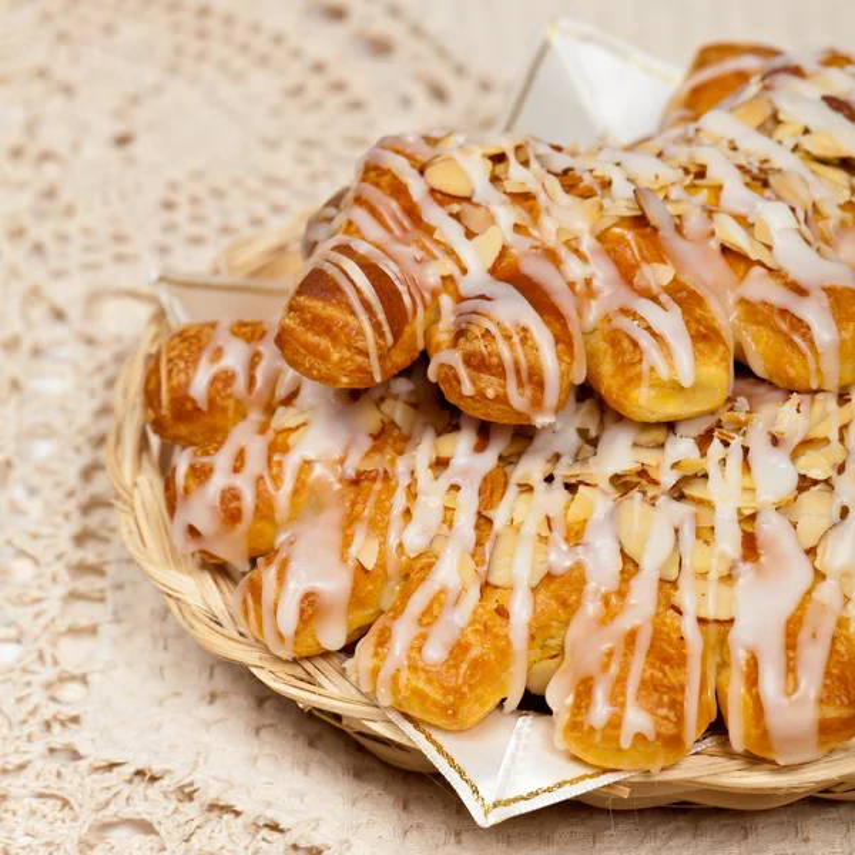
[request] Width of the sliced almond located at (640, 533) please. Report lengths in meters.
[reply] approximately 0.01 m
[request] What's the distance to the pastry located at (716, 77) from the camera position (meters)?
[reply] approximately 0.50 m
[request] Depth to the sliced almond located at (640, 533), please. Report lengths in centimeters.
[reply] approximately 41 cm
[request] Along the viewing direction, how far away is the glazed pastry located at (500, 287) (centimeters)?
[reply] approximately 41 cm
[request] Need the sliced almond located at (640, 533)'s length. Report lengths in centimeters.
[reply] approximately 2 cm
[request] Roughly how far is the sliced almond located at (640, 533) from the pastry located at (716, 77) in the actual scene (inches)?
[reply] approximately 6 in
